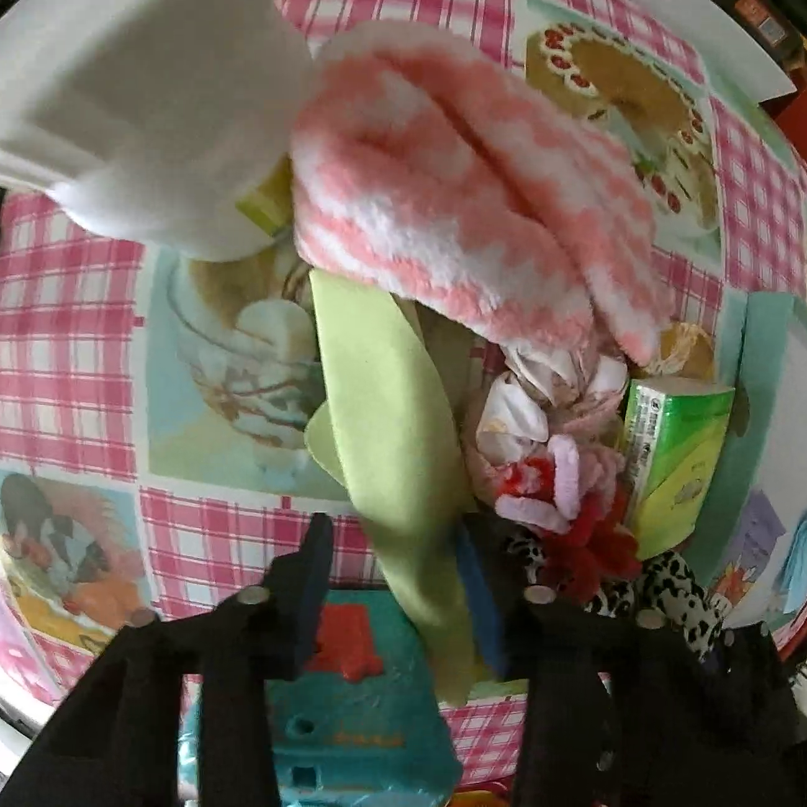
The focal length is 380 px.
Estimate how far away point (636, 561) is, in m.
0.098
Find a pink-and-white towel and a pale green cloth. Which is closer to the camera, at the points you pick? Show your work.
Pink-and-white towel: at (442, 183), depth: about 6.1 cm
Pale green cloth: at (380, 435), depth: about 10.8 cm
Depths: 6.1 < 10.8
Closer to the camera: pink-and-white towel
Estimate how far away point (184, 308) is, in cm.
11.0
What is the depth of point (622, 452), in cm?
10.8
